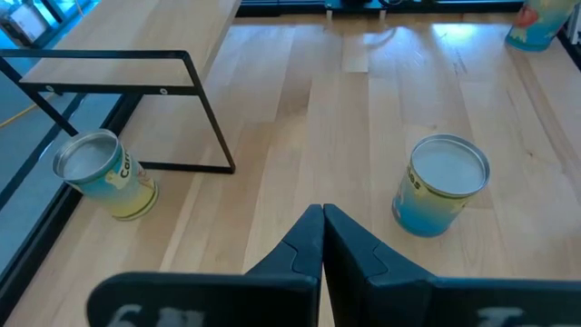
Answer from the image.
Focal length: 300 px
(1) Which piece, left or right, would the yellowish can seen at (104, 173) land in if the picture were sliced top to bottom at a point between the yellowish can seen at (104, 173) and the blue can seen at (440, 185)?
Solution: left
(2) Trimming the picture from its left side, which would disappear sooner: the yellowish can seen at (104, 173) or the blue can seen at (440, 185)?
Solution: the yellowish can
